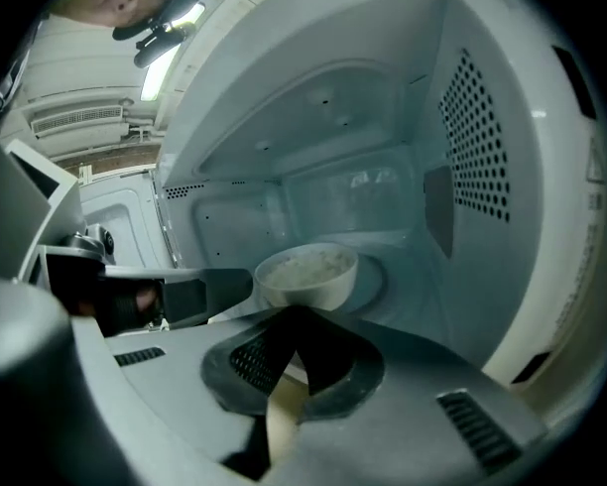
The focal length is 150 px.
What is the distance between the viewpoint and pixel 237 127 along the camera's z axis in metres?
0.08

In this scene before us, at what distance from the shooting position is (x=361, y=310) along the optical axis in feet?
0.45

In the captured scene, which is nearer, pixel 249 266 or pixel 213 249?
pixel 213 249

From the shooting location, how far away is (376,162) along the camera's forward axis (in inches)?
9.11

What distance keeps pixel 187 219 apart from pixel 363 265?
0.861 feet

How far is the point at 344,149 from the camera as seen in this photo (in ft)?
0.71

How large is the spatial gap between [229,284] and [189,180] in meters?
0.16

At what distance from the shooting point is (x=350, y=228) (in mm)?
311

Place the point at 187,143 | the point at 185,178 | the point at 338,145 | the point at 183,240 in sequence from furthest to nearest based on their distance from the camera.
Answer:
the point at 338,145, the point at 183,240, the point at 185,178, the point at 187,143

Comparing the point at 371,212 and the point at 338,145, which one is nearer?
the point at 338,145

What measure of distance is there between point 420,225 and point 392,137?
148mm

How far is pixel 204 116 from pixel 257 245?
0.26m

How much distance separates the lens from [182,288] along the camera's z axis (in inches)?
2.36

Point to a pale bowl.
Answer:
[306,272]

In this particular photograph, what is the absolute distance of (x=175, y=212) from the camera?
16.1cm

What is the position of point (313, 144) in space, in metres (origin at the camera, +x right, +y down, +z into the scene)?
(0.017, -0.152, 0.205)

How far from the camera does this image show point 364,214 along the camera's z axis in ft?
0.93

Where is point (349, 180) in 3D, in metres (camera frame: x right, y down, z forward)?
(0.090, -0.121, 0.271)
